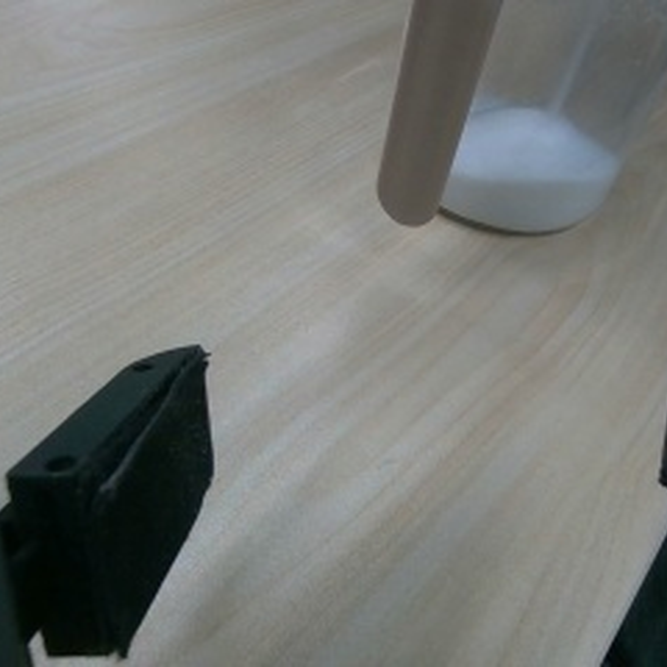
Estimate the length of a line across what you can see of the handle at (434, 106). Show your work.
Real size ≈ 1.6 cm
Edges: (395, 96), (464, 115)
Size in the image = sqrt((464 - 395)^2 + (115 - 96)^2) = 72 px
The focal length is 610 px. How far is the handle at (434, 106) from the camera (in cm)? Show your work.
Depth = focal length * real size / size in the image = 610 * 1.6 / 72 = 13.6 cm
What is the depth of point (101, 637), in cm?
6.6
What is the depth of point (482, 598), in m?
0.12
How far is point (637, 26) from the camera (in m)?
0.14
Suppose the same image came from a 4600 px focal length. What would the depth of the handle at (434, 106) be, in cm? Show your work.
Depth = focal length * real size / size in the image = 4600 * 1.6 / 72 = 102.2 cm
